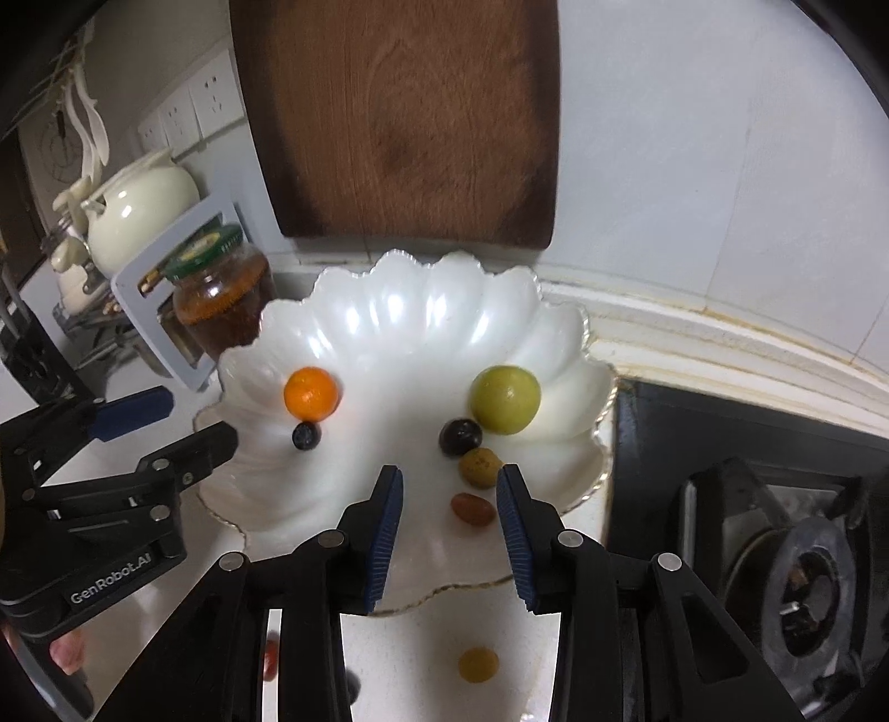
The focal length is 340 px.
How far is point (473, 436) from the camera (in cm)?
21.8
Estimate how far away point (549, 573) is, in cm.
6.9
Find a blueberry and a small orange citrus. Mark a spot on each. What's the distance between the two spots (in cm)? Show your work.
Blueberry: pixel (461, 435), depth ≈ 21.6 cm
Small orange citrus: pixel (310, 389), depth ≈ 24.3 cm
Difference across the image ≈ 11.5 cm
Depth difference = 24.3 − 21.6 = 2.7 cm
Total distance = √(difference across the image² + depth difference²) = √(11.5² + 2.7²) = 11.8 cm
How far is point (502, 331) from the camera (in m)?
0.283
